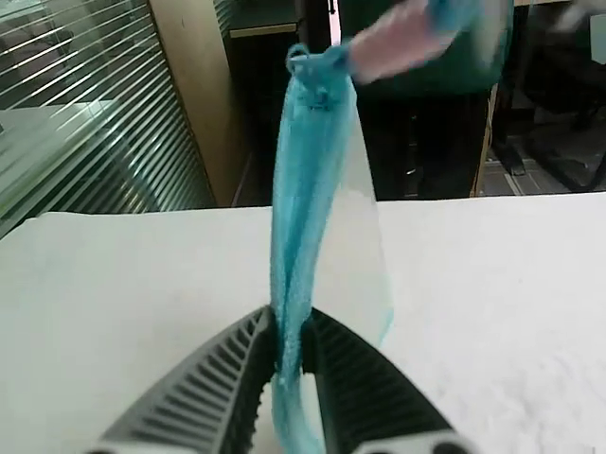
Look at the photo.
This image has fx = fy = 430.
Input: What's farther from the viewpoint: the spot at pixel (x=114, y=350) or the spot at pixel (x=467, y=185)?
Output: the spot at pixel (x=467, y=185)
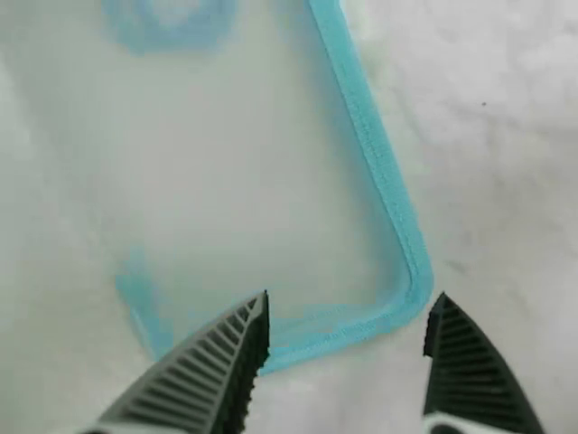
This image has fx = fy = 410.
Input: What's farther from the viewpoint: the spot at pixel (x=414, y=59) or the spot at pixel (x=50, y=300)?
Output: the spot at pixel (x=50, y=300)
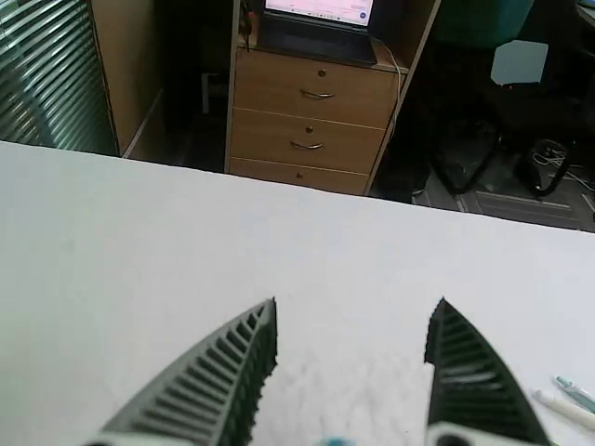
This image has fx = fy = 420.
Input: What's farther from the viewpoint: the spot at pixel (x=407, y=23) or the spot at pixel (x=165, y=73)?
Output: the spot at pixel (x=165, y=73)
